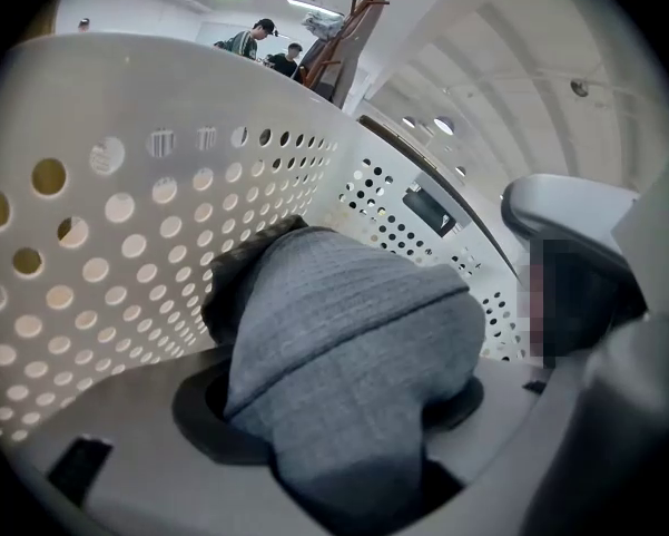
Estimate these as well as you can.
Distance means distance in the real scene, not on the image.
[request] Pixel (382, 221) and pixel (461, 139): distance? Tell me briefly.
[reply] The distance is about 6.40 m.
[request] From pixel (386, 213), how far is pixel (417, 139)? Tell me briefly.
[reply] They're about 6.54 m apart.
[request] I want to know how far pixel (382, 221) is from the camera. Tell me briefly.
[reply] Pixel (382, 221) sits about 0.19 m away.
